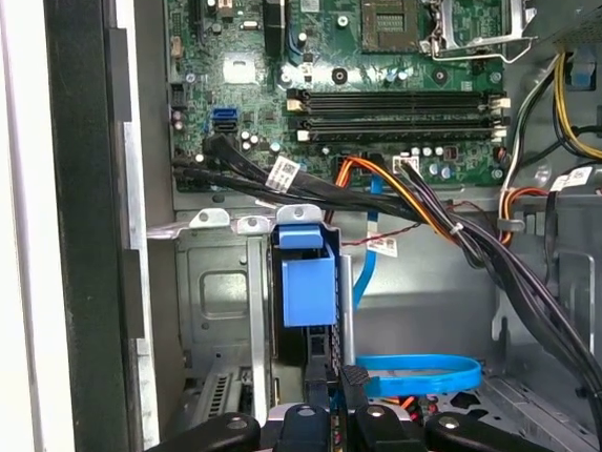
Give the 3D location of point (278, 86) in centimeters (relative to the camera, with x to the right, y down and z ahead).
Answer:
(-1.6, -9.9, 29.6)

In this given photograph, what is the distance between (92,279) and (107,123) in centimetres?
5.2

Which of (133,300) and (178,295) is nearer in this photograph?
(133,300)

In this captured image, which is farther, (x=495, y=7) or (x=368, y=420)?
(x=495, y=7)

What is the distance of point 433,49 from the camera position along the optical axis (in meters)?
0.30

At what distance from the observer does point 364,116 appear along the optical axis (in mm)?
299

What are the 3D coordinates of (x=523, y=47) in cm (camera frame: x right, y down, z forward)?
(15.8, -12.6, 29.1)

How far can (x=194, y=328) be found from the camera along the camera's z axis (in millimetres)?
314

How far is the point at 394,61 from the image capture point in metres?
0.30

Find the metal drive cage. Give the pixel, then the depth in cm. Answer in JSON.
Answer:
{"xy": [221, 303], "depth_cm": 31.6}

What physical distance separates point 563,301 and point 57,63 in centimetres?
28.7

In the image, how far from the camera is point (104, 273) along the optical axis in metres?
0.14

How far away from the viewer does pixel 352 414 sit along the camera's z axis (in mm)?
122

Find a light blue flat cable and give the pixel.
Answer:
(422, 385)

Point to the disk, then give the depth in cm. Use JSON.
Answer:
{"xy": [307, 282], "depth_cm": 16.3}

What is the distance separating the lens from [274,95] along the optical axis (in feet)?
0.97

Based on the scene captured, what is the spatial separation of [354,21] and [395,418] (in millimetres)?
273

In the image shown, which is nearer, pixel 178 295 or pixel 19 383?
pixel 19 383

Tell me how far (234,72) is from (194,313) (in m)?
0.18

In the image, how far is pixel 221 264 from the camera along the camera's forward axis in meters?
0.32
